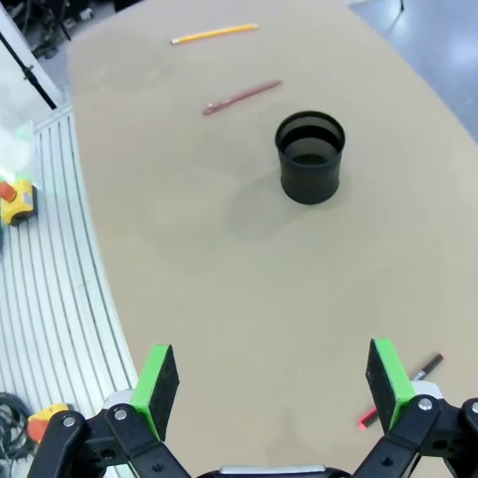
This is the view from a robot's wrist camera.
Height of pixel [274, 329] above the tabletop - 0 millimetres
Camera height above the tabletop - 446 millimetres
